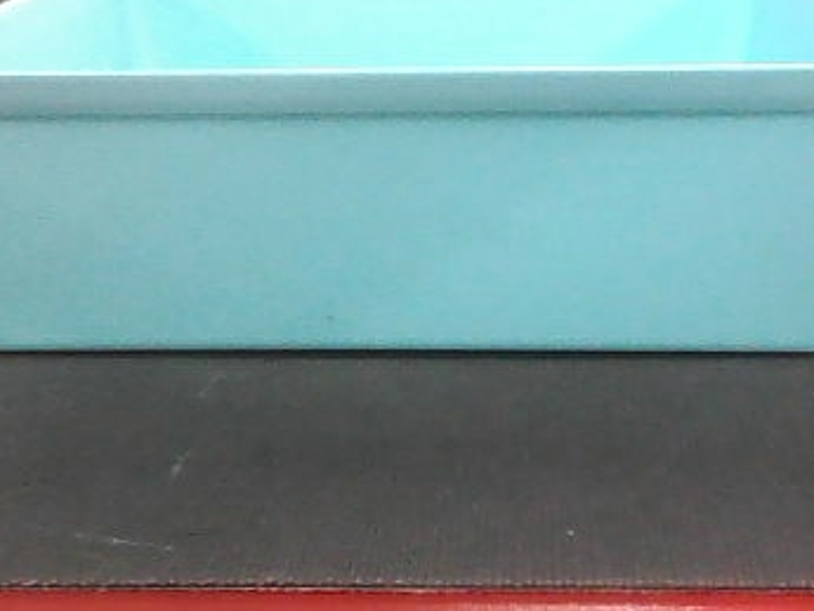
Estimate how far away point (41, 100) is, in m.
0.355
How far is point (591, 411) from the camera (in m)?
0.365
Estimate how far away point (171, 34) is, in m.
0.582
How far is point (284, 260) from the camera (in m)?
0.381
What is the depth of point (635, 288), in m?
0.381
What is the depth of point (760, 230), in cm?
36.8
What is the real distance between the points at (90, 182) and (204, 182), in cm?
3.6
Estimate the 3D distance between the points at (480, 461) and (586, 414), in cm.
4.2
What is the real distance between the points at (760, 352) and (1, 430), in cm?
24.5
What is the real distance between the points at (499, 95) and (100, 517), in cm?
16.7
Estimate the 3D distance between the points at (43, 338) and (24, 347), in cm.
0.8
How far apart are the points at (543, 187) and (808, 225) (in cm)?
8.4
